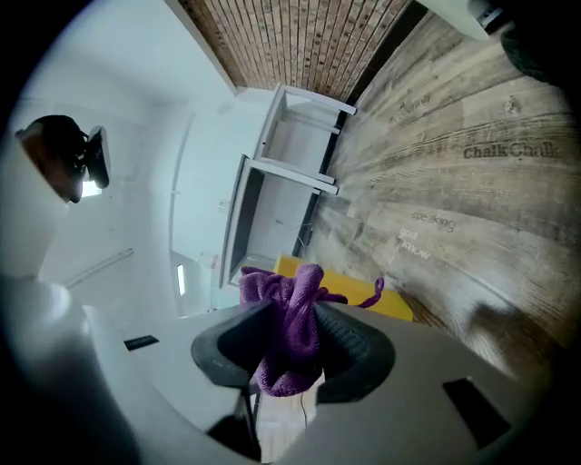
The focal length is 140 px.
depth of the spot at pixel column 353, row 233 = 22.8 inches.
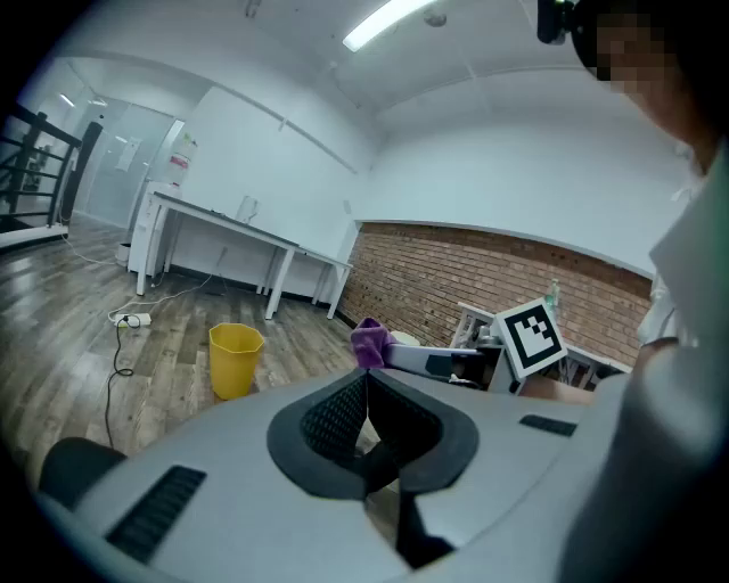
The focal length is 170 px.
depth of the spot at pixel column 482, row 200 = 50.5 inches.
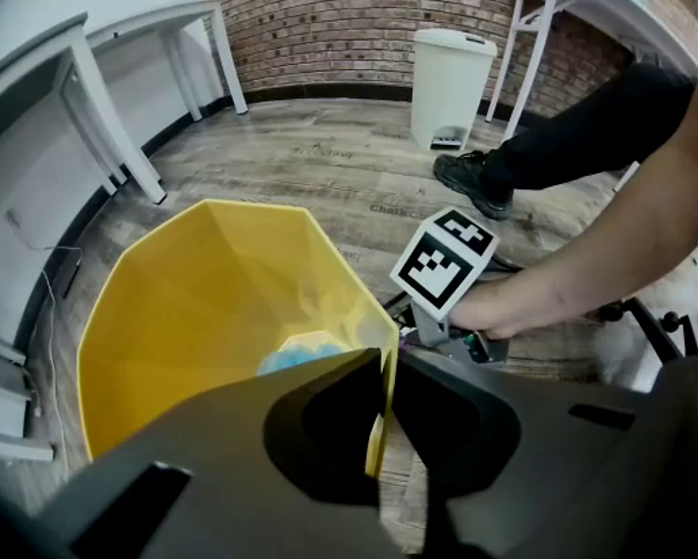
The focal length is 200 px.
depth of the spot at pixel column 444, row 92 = 17.0 inches.
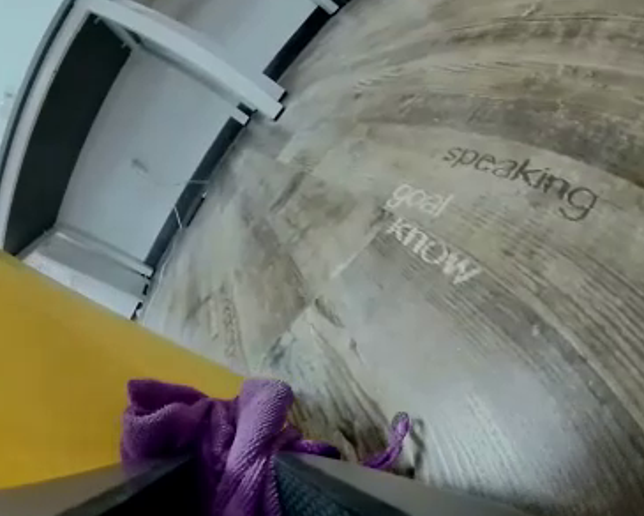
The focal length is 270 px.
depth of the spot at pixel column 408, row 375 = 5.8 inches.
